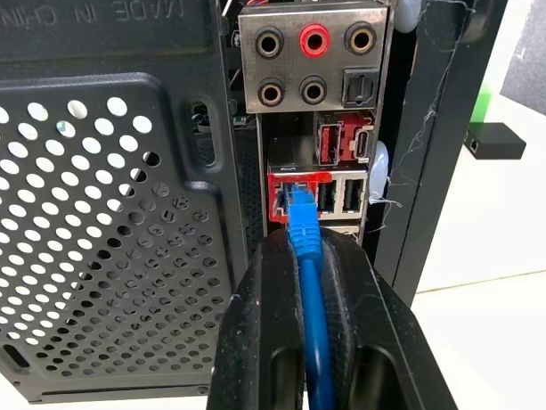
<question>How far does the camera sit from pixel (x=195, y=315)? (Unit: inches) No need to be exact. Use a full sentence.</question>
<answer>The range from the camera to pixel (x=195, y=315) is 6 in.</answer>
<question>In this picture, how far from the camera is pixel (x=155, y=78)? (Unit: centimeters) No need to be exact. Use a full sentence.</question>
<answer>The camera is separated from pixel (x=155, y=78) by 9 cm.</answer>
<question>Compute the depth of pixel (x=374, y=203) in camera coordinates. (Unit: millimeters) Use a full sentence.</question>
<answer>In camera coordinates, pixel (x=374, y=203) has a depth of 123 mm.</answer>
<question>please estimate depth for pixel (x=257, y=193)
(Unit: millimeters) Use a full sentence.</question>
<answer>The distance from the camera to pixel (x=257, y=193) is 123 mm.</answer>
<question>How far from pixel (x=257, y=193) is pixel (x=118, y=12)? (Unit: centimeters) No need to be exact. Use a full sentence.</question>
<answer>Measured in 3D, the distance from pixel (x=118, y=12) to pixel (x=257, y=193) is 7 cm.</answer>
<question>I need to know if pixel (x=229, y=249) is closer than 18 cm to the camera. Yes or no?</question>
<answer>Yes.</answer>
